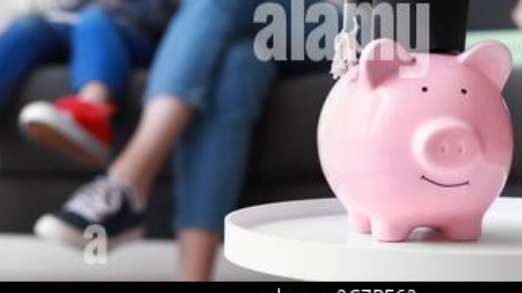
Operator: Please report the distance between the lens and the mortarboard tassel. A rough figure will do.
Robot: 1.3 metres
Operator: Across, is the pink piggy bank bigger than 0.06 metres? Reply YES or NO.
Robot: YES
